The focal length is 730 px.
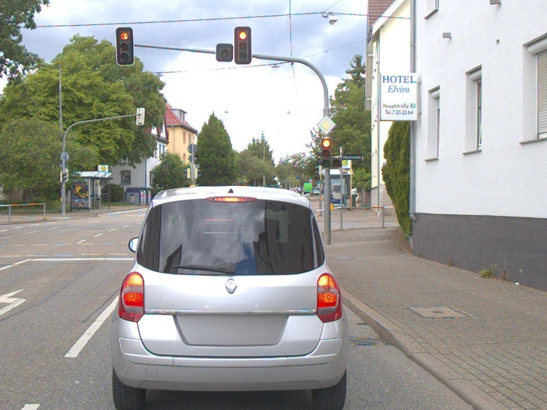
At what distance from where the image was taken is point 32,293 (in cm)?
1107

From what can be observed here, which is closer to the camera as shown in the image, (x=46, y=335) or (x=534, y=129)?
(x=46, y=335)

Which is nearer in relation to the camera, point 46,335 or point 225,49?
point 46,335

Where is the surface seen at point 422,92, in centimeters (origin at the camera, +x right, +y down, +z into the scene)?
(329, -237, 1631)

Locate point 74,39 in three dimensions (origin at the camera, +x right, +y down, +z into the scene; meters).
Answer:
(-19.69, -15.67, 71.24)

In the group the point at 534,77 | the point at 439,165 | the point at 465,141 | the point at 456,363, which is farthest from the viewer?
the point at 439,165

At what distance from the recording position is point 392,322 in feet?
27.4

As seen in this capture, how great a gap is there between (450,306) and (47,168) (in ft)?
139

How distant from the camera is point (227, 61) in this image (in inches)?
836

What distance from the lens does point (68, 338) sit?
25.1ft

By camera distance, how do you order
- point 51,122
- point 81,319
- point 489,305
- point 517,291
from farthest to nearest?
point 51,122, point 517,291, point 489,305, point 81,319

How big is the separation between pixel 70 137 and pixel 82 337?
4632 centimetres

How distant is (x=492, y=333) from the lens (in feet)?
25.2

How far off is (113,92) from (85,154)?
12858 mm

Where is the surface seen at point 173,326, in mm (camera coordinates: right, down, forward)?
(-642, 747, 4692)

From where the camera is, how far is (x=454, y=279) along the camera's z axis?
1210cm

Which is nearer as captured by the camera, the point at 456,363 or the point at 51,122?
the point at 456,363

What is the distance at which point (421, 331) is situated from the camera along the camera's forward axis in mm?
7886

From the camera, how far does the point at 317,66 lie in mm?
21605

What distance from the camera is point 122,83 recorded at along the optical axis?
62.9m

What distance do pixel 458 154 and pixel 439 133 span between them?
5.93 feet

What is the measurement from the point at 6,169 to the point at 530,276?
43328 millimetres

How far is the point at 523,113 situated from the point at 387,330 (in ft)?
15.9
